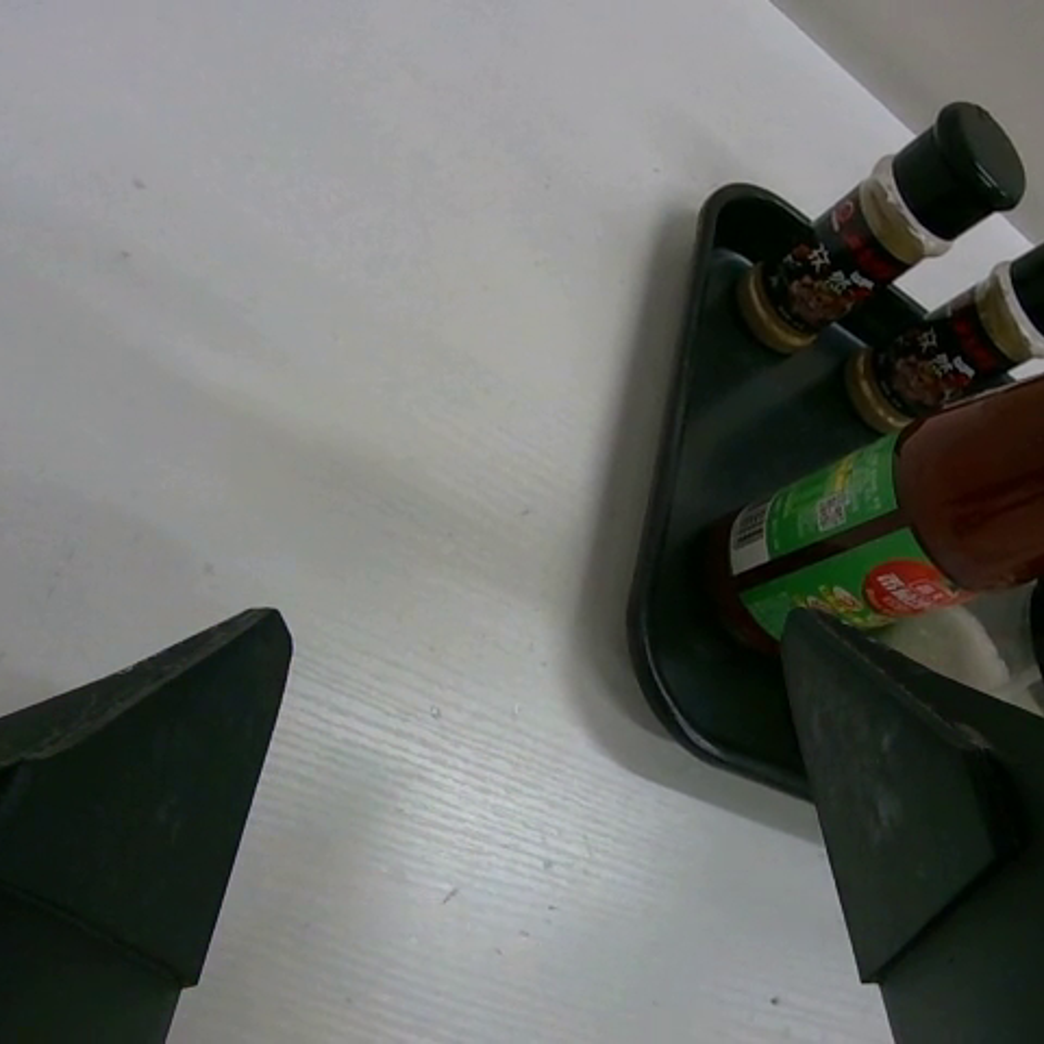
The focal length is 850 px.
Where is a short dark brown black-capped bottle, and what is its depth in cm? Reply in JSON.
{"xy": [958, 172], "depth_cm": 27.4}
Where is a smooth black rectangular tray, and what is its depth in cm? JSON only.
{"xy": [755, 418], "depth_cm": 33.4}
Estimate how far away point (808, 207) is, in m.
0.409
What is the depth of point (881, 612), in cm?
24.6
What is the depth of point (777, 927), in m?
0.258
